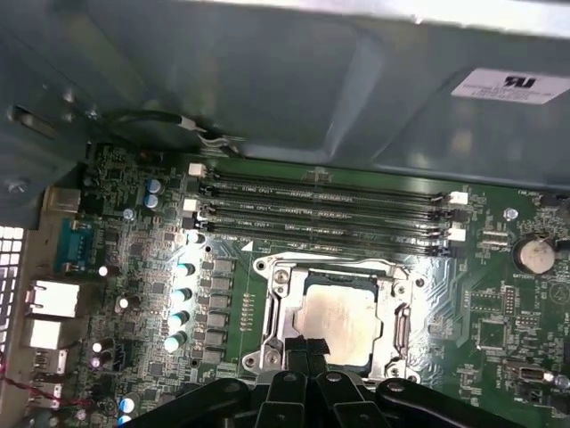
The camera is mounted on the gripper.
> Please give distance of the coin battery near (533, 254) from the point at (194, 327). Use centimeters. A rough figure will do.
21 centimeters.
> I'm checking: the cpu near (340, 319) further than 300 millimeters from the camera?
No.
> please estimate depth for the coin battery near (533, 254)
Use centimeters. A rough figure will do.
21 centimeters.
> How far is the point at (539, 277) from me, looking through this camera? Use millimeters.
211 millimeters.
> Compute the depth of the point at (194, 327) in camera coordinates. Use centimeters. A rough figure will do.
21 centimeters.
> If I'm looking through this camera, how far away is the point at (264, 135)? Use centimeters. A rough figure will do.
19 centimeters.
